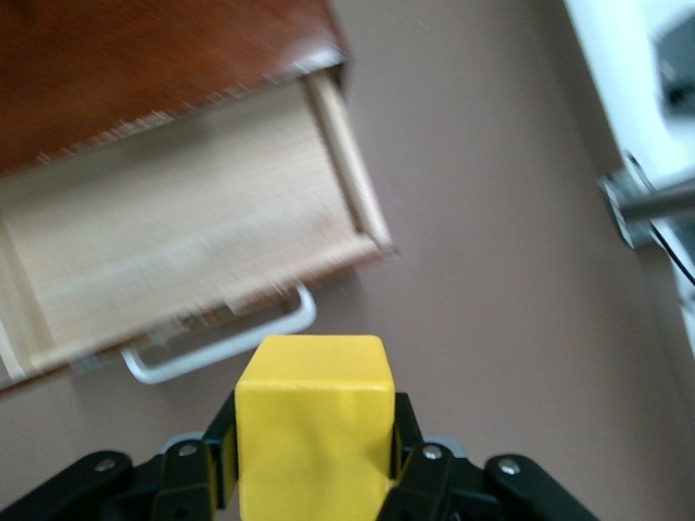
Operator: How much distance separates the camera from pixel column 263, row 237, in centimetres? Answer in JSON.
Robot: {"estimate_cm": 39.6}
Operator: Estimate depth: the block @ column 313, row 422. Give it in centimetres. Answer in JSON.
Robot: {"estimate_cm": 13.1}
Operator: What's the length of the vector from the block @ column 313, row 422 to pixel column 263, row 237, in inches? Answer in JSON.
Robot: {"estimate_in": 11.2}
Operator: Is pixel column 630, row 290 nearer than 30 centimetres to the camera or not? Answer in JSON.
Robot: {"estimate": false}
